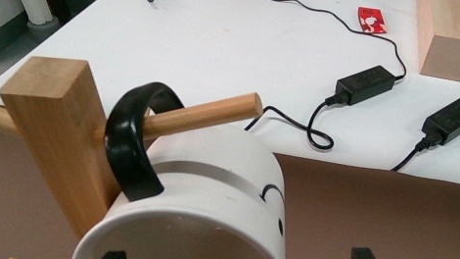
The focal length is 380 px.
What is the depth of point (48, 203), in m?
0.492
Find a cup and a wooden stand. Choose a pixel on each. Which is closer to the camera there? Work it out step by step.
Cup: pixel (202, 241), depth: about 20.6 cm
Wooden stand: pixel (448, 22), depth: about 74.4 cm
Depths: 20.6 < 74.4
Closer: cup
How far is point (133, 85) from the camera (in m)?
0.690
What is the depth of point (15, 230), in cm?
46.3
